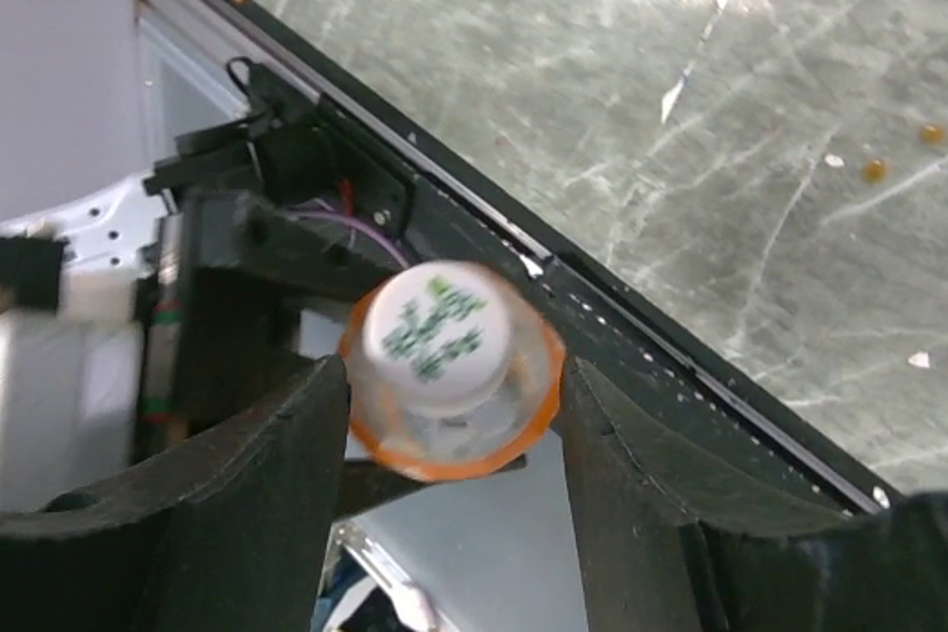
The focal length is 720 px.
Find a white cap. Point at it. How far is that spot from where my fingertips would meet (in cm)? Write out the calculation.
Where the fingertips would meet: at (450, 375), depth ≈ 14.9 cm
White cap: at (436, 331), depth ≈ 14.7 cm
Forward = object depth − fingertip depth = 14.7 − 14.9 = -0.2 cm
Right of the fingertips ≈ -0.3 cm
Down from the fingertips ≈ -0.9 cm
Total distance = √(forward² + right² + down²) = √((-0.2)² + (-0.3)² + (-0.9)²) = 1.0 cm
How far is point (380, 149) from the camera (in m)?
0.547
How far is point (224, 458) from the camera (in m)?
0.090
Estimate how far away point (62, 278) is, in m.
0.139
